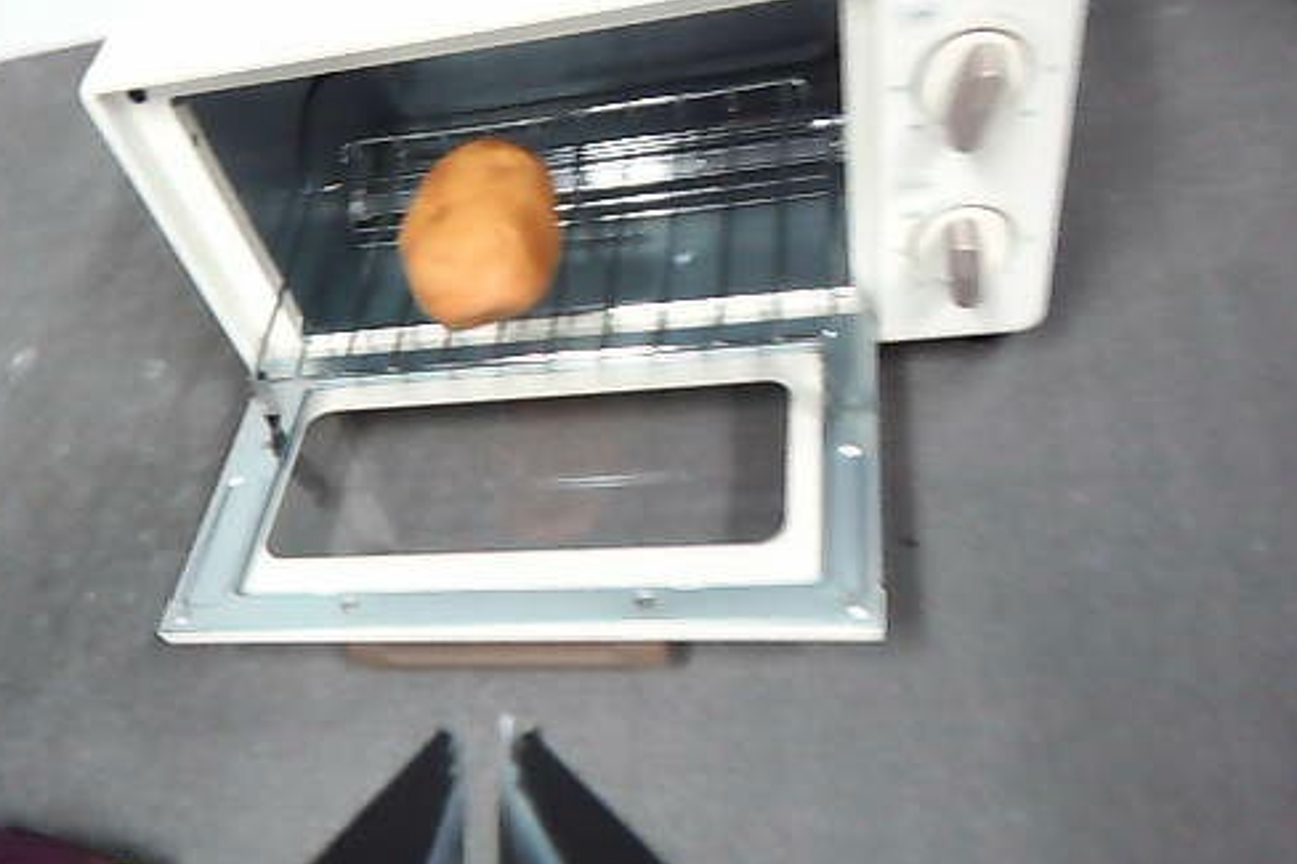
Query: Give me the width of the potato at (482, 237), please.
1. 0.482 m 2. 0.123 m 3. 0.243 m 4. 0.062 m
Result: 4
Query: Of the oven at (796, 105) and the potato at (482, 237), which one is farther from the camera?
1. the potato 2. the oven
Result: 2
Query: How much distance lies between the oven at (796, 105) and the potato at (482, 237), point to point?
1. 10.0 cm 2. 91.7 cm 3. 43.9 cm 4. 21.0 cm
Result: 4
